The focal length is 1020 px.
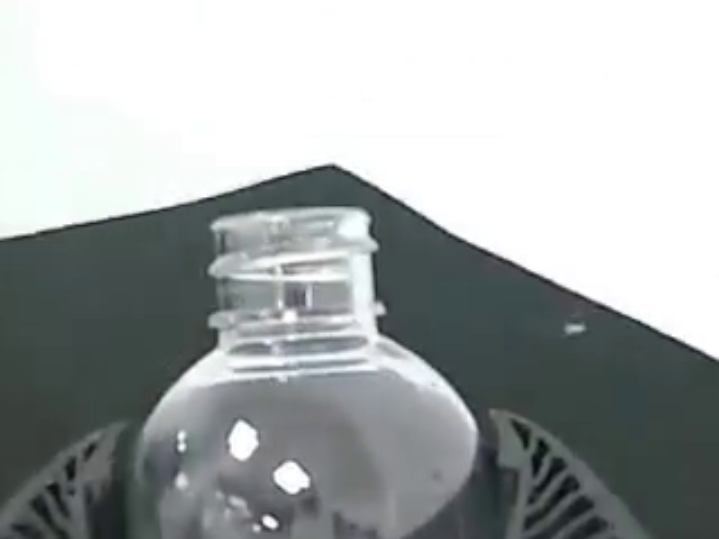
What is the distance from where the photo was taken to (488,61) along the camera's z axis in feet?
1.574

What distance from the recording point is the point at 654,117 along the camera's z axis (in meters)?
0.436

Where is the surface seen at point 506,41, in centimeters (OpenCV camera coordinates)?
(6.8, -10.5, 47.0)

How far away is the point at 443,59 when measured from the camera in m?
0.497

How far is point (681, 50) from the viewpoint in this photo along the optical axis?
419 mm

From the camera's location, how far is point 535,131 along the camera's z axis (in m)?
0.476

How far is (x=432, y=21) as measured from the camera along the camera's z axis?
1.618 ft

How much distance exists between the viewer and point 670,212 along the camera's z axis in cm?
44.5

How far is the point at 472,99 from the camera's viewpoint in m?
0.494

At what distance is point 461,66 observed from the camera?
1.613 ft
